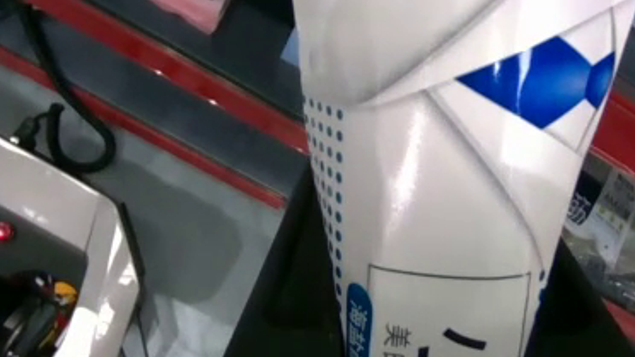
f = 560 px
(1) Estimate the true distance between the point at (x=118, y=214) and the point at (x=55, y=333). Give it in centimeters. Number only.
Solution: 22.5
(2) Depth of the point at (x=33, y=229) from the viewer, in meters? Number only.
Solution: 0.903
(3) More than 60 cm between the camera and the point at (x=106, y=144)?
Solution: Yes
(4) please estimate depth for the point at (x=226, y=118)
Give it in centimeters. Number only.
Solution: 109.0
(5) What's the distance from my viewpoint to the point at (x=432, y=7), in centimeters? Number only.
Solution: 5.4
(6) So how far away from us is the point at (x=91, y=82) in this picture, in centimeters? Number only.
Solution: 106.7
